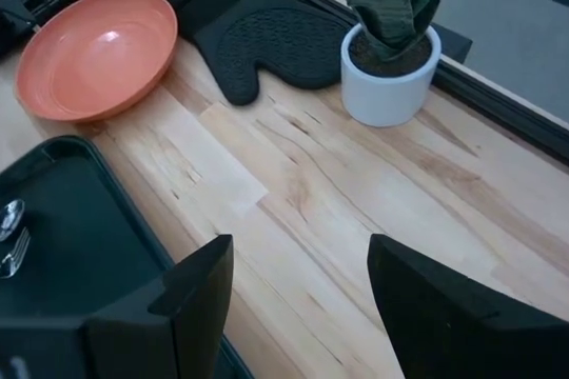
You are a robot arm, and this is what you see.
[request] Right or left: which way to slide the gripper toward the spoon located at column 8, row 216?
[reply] Left.
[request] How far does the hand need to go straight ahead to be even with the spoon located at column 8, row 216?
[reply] Roughly 28 cm.
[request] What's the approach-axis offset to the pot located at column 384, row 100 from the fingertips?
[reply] Roughly 26 cm.
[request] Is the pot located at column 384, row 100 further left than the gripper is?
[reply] No.
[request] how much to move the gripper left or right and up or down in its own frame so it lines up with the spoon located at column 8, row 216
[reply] Left 32 cm and down 12 cm.
